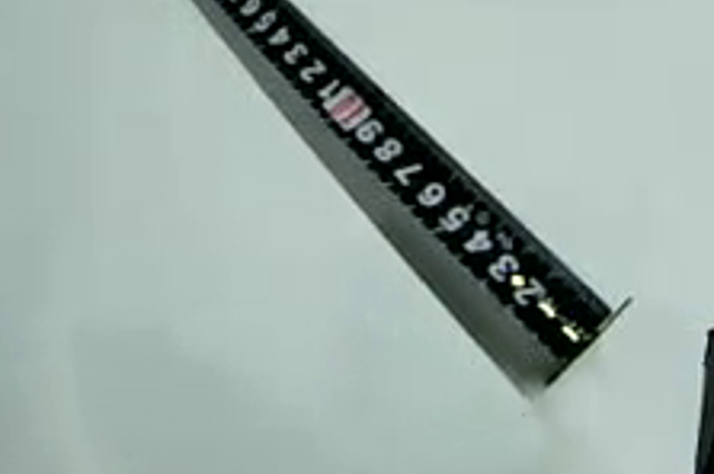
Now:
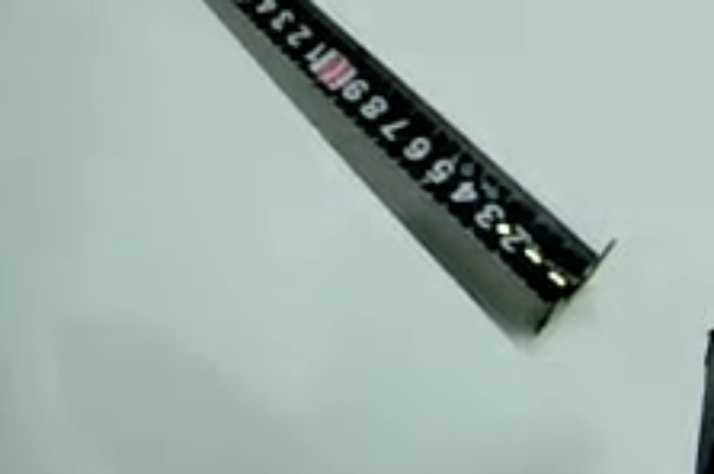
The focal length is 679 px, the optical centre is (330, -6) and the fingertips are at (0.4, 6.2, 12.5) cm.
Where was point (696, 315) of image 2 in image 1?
[697, 330]
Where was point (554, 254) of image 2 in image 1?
[568, 308]
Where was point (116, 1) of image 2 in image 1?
[122, 15]
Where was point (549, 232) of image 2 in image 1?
[563, 285]
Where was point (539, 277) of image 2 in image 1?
[552, 331]
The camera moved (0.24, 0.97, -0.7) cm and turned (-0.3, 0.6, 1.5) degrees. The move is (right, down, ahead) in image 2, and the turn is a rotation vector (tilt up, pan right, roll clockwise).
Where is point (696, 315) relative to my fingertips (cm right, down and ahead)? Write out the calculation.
Match in image 1: (697, 330)
Lens distortion: too large to triangulate
Estimated depth: about 15.3 cm
Right of the camera: about 10.1 cm
Down from the camera: about 8.9 cm
From the fingertips = (right, down, depth) - fingertips = (10.1, 8.9, 15.3) - (0.4, 6.2, 12.5) = (9.7, 2.7, 2.8) cm
Would closing now pinch that exact spot? no
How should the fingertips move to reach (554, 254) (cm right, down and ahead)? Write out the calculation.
Match in image 1: (568, 308)
Lens distortion: too large to triangulate
Estimated depth: about 15.9 cm
Right of the camera: about 5.8 cm
Down from the camera: about 6.7 cm
From the fingertips = (right, down, depth) - fingertips = (5.8, 6.7, 15.9) - (0.4, 6.2, 12.5) = (5.4, 0.5, 3.4) cm
Would closing now pinch that exact spot? no
